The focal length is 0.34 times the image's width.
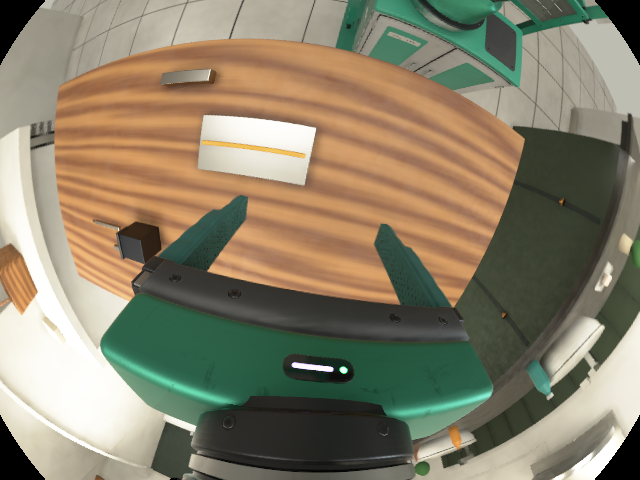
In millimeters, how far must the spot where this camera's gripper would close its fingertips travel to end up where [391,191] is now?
224

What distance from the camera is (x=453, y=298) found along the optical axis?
1.609ft

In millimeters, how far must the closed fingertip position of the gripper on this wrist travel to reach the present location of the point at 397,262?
89

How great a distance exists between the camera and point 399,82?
0.287 m

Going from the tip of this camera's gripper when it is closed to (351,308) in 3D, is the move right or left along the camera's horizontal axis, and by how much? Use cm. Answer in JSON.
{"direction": "right", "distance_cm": 1.8}

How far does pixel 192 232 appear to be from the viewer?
0.382 feet

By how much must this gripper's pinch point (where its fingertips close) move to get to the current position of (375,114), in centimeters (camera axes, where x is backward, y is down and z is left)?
(-10.7, -18.9, -9.8)

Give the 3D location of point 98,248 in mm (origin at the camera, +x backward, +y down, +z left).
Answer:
(-425, 26, 674)

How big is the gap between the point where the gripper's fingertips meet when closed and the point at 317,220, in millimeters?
191

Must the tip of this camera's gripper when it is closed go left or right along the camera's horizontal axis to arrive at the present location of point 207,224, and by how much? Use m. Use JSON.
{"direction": "left", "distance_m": 0.066}

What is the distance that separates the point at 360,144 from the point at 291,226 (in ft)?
0.626

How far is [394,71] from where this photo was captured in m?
0.278

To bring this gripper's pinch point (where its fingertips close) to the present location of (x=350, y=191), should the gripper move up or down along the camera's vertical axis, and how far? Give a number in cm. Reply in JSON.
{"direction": "up", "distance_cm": 6.6}

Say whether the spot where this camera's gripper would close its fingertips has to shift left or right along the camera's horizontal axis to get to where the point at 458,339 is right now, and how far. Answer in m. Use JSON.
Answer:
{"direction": "right", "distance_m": 0.061}

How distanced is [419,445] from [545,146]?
2.314 m

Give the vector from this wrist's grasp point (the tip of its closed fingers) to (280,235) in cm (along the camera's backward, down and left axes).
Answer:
(-20.3, 1.0, 6.8)

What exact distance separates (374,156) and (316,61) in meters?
0.192

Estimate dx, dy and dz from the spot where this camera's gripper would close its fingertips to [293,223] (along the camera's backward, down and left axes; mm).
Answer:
(-192, -12, 42)

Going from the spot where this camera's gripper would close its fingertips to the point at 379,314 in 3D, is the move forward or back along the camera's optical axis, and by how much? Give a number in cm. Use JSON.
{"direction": "back", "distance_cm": 13.1}

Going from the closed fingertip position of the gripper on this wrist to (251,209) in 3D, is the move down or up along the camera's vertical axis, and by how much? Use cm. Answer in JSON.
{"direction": "up", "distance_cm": 3.8}
